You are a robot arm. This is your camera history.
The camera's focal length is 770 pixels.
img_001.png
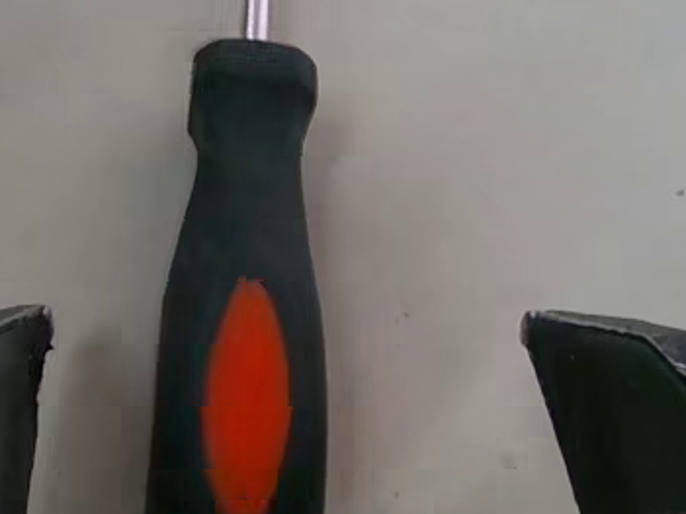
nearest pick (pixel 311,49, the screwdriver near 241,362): The screwdriver near 241,362.
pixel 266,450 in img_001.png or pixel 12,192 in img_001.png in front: Pixel 266,450 in img_001.png.
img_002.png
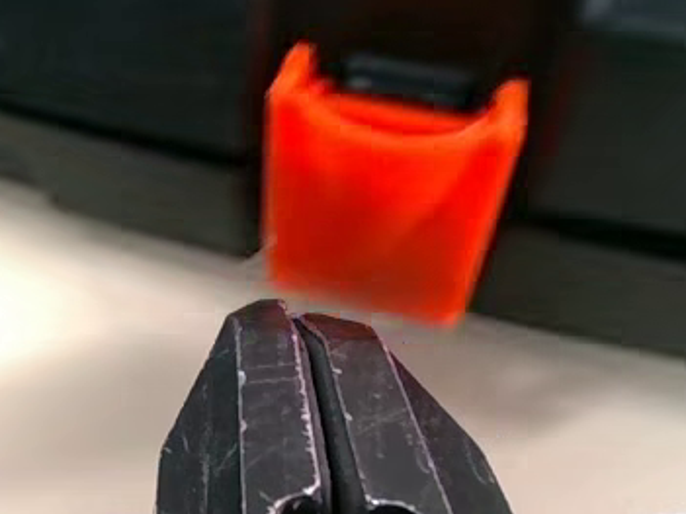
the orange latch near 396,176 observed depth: 4 in.
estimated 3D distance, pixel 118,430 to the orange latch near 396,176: 2 in.
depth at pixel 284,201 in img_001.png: 5 in.
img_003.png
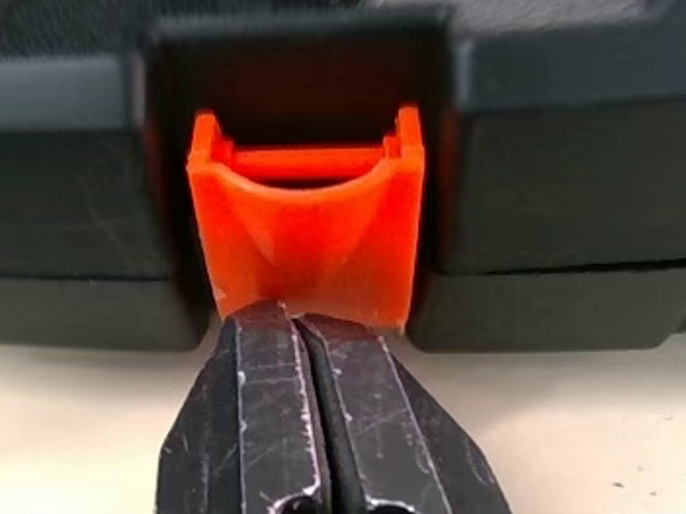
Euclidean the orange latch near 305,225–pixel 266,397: 1 in.
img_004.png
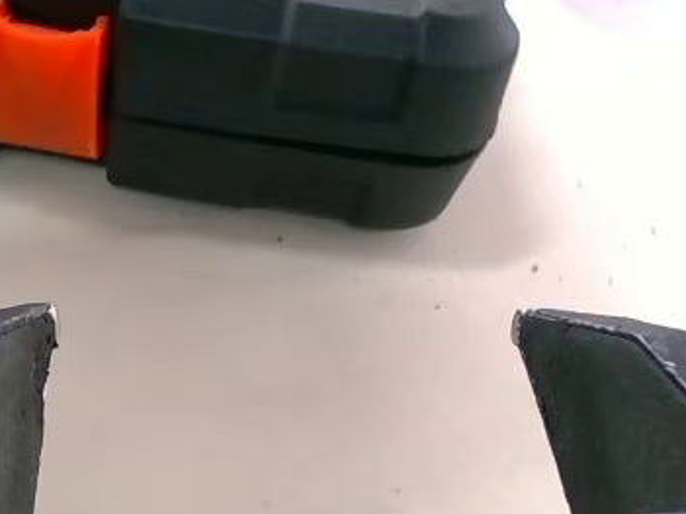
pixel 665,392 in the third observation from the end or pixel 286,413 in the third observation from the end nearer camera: Pixel 286,413 in the third observation from the end.
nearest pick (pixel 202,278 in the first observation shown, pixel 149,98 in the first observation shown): Pixel 202,278 in the first observation shown.
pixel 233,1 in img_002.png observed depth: 4 in.
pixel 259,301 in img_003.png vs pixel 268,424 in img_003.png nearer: Pixel 268,424 in img_003.png.
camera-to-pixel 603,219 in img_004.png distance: 10 in.
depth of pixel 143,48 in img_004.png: 7 in.
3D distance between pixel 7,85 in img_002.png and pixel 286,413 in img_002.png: 3 in.
